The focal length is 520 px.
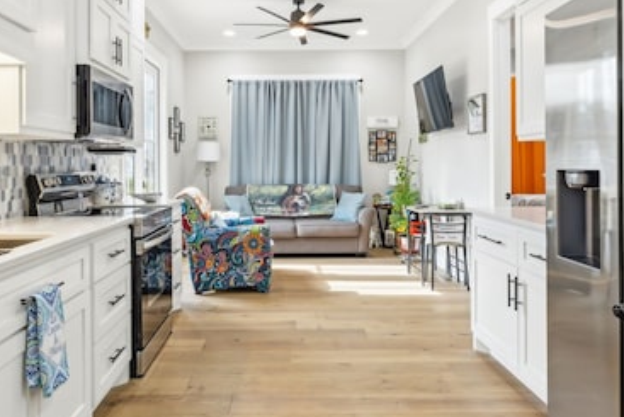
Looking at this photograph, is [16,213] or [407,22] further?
[407,22]

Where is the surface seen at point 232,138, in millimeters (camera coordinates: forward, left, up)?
(7404, 1168, 1024)

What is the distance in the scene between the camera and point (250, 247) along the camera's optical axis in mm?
4715

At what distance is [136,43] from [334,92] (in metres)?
4.22

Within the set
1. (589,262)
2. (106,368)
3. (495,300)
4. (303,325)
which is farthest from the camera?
(303,325)

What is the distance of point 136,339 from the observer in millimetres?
2805

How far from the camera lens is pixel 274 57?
739 cm

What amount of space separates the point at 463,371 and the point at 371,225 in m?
3.85

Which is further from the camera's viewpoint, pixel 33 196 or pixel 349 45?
pixel 349 45

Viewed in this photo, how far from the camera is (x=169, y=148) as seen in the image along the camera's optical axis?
632 cm

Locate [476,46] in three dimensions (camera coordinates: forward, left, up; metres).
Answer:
(4.75, -1.52, 1.50)

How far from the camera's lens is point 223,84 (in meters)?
7.38

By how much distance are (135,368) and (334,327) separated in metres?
1.48

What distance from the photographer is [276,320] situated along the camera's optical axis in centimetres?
393

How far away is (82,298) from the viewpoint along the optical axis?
6.86 ft

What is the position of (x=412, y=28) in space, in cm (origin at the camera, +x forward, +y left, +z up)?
(653, -128, 232)

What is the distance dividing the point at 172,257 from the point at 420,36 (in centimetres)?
450

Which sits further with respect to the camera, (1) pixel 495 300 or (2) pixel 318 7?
(2) pixel 318 7

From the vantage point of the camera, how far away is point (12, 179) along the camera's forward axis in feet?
8.70

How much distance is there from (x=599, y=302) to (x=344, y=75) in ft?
20.5

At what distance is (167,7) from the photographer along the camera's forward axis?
5.42 meters

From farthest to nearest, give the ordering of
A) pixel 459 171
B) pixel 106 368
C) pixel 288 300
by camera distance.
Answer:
pixel 459 171, pixel 288 300, pixel 106 368

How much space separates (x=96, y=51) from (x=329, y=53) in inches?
201
